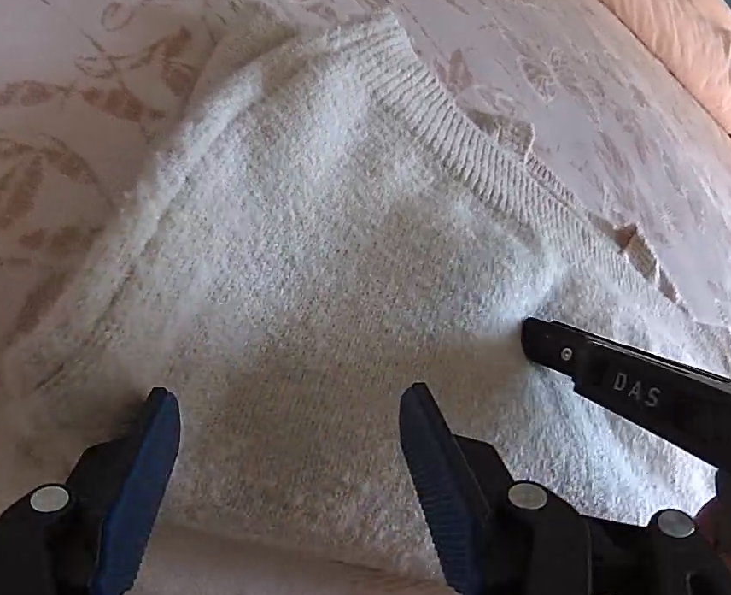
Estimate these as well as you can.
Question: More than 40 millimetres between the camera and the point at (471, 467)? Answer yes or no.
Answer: Yes.

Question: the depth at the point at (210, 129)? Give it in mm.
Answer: 158

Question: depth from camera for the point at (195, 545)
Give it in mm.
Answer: 149

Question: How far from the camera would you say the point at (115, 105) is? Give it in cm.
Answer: 18.1

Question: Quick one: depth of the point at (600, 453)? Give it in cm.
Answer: 21.7

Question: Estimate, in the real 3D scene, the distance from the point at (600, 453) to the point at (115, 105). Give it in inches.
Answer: 10.1

